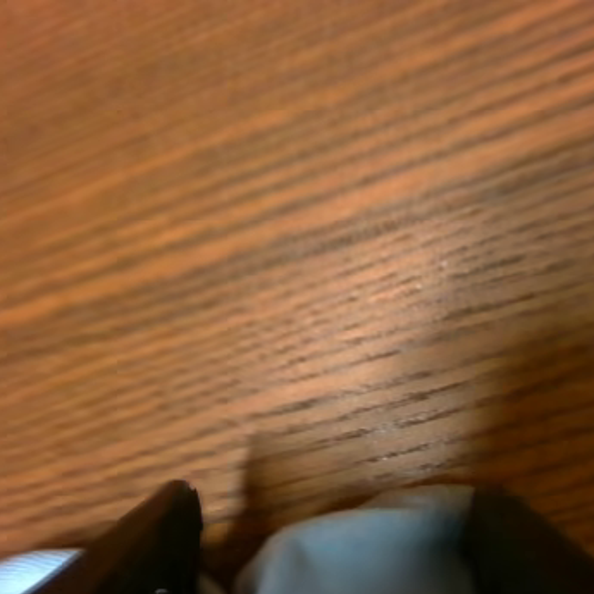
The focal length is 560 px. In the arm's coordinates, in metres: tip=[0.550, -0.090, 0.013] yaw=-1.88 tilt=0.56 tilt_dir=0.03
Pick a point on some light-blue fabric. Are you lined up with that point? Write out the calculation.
Light-blue fabric: pixel (365, 565)
Going straight down, the gripper lands at: (350, 490)
Gap right in the picture ≈ 0.004 m
Gap up in the picture ≈ -0.011 m
Picture right, in the arm's axes = (cos(yaw), sin(yaw)) = (cos(-1.88), sin(-1.88)) = (-0.304, -0.953)
Picture up, in the arm's axes = (-sin(yaw), cos(yaw)) = (0.953, -0.304)
Move = gap right * picture right + gap up * picture up = 0.004 * (-0.304, -0.953) + (-0.011) * (0.953, -0.304) = (-0.012, 0.000) m
Target = tip + move = (0.550, -0.090) + (-0.012, 0.000) = (0.538, -0.090) m
Length of the move = sqrt((-0.012)^2 + 0.000^2) = 0.012 m
Lined up (within 0.02 m)? 0.012 < 0.02, so yes
